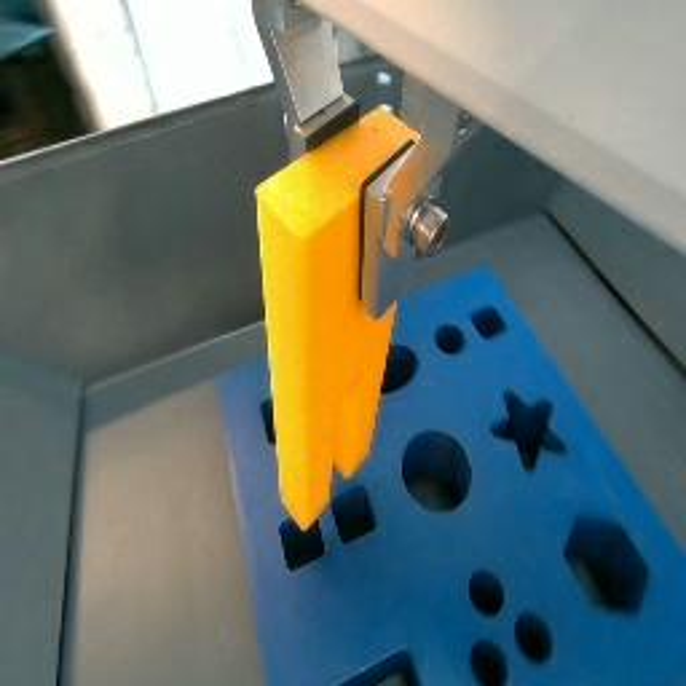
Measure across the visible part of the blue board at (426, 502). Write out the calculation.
Actual span ≈ 23.3 cm
Edges: (241, 533), (622, 470)
Span in pixels = √((622 - 241)² + (533 - 470)²) = 386 px
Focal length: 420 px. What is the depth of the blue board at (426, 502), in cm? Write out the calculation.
Distance from the camera = focal length · actual span / span in pixels = 420 · 23.3 / 386 = 25.4 cm
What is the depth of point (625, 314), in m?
0.376
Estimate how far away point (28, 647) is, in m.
0.256
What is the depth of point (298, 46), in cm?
11.7
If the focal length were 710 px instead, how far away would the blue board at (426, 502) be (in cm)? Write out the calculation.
Distance from the camera = focal length · actual span / span in pixels = 710 · 23.3 / 386 = 42.9 cm
